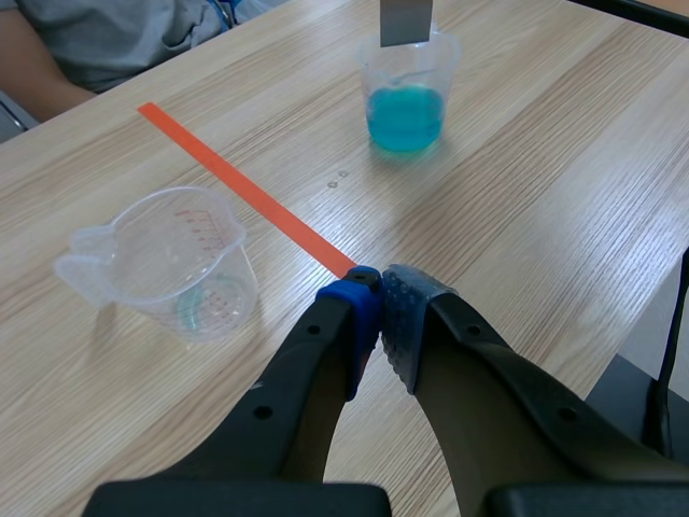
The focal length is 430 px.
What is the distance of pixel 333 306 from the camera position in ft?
0.286

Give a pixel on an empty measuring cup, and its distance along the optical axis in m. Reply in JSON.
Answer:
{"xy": [171, 265], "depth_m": 0.340}

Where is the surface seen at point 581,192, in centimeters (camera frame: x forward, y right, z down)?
(39.1, 21.9, -7.0)

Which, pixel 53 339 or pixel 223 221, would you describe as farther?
pixel 53 339

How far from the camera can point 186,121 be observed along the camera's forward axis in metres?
0.478

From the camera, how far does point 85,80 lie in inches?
27.93

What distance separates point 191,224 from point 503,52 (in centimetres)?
44.6

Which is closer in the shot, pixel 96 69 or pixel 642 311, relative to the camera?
pixel 642 311

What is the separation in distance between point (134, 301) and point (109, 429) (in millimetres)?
111

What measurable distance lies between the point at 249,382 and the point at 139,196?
0.759 ft

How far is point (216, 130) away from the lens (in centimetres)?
46.6

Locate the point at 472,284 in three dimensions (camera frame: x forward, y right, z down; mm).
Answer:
(342, 101, 14)

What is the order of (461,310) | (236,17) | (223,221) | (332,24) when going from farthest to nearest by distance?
(236,17) > (332,24) > (223,221) > (461,310)

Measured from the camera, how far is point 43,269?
370 millimetres

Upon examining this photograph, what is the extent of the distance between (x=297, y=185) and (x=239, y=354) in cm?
17.7

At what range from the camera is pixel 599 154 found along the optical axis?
0.417 m

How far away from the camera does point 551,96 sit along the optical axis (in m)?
0.472

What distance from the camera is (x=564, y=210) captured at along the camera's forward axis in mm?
380
